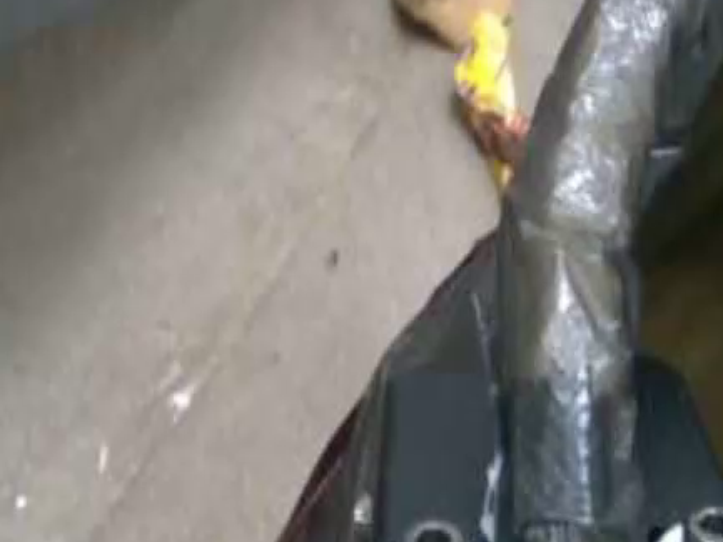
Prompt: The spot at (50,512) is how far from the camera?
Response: 407 mm

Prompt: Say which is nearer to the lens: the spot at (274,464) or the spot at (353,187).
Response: The spot at (274,464)

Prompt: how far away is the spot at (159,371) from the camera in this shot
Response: 480 mm

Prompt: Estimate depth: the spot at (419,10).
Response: 761 mm

